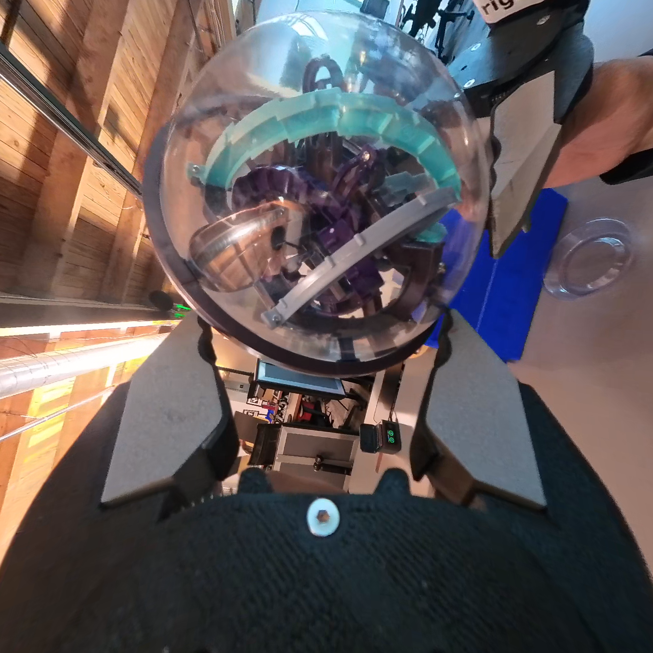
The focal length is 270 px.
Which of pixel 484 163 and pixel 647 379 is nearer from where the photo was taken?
pixel 484 163

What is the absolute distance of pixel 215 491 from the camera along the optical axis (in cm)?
7.1

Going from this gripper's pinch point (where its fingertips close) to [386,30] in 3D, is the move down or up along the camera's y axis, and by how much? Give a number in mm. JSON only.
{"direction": "up", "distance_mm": 96}

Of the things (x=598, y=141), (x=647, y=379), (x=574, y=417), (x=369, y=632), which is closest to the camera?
(x=369, y=632)

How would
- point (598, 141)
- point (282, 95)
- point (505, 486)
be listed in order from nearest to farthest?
point (505, 486) → point (282, 95) → point (598, 141)

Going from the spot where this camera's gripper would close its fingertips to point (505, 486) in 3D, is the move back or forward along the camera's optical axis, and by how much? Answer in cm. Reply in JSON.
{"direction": "back", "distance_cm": 9.4}

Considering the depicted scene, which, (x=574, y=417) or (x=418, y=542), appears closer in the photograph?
(x=418, y=542)

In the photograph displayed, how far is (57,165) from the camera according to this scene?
2.544 meters

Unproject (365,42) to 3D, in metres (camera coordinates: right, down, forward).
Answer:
(0.014, -0.104, 0.100)

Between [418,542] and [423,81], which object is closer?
[418,542]

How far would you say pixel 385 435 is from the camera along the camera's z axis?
0.707 meters

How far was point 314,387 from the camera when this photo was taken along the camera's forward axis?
93.1cm

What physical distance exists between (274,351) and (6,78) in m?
2.909

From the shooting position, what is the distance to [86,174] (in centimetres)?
263.8

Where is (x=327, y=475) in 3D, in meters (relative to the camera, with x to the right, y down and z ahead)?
(0.005, 0.567, 1.041)

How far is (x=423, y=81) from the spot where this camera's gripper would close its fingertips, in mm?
98

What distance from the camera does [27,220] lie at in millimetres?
2471

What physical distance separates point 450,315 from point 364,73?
0.316ft

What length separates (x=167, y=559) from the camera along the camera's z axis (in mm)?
45

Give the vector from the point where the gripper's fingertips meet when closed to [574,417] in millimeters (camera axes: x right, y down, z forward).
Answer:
(316, 130, 196)

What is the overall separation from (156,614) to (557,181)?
0.311 m

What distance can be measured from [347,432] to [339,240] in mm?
1058

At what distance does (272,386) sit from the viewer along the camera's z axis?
88.3 centimetres

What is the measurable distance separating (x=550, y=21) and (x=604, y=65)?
44 mm

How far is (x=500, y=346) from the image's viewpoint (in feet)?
1.397

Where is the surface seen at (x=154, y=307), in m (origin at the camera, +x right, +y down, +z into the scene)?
(-2.966, -0.319, 4.717)

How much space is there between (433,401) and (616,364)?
39.4 centimetres
